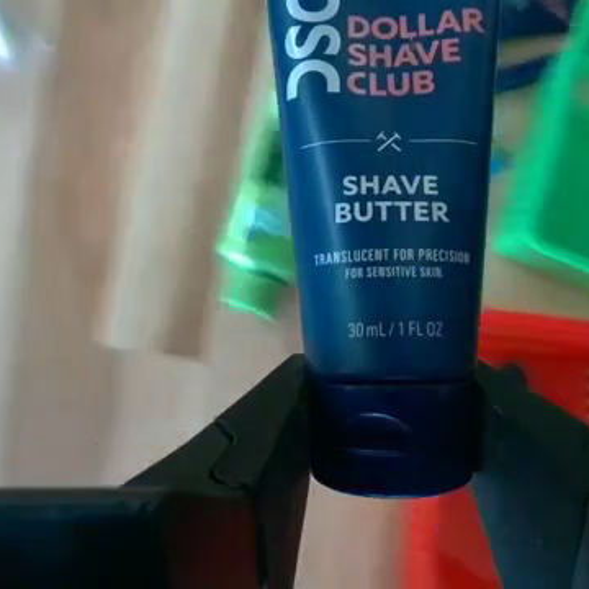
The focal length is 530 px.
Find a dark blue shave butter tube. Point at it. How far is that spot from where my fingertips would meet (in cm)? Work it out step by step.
Where the fingertips would meet: at (386, 392), depth ≈ 11.0 cm
Dark blue shave butter tube: at (382, 246), depth ≈ 8.3 cm
Forward = object depth - fingertip depth = 8.3 - 11.0 = -2.7 cm
Right of the fingertips ≈ -0.3 cm
Down from the fingertips ≈ -2.7 cm
Straight-line distance = sqrt(forward^2 + right^2 + down^2) = sqrt((-2.7)^2 + (-0.3)^2 + (-2.7)^2) = 3.8 cm
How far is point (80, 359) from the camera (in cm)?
21.7
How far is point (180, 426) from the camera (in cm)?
22.2
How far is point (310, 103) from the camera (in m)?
0.084
